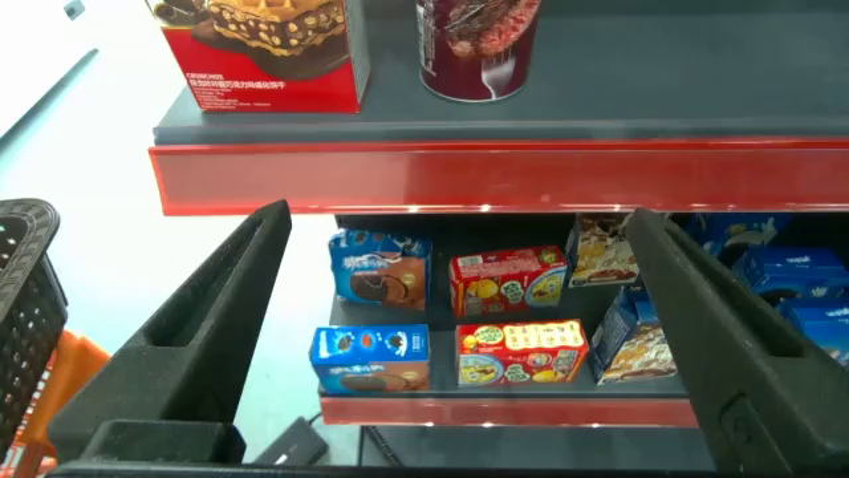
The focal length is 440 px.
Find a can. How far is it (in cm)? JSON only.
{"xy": [475, 32], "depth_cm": 21.8}
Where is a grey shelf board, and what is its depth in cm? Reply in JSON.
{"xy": [655, 68], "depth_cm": 26.4}
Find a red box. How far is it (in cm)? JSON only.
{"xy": [272, 53], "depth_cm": 22.1}
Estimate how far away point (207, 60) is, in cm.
22.5
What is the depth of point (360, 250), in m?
0.604
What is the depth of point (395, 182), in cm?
24.2
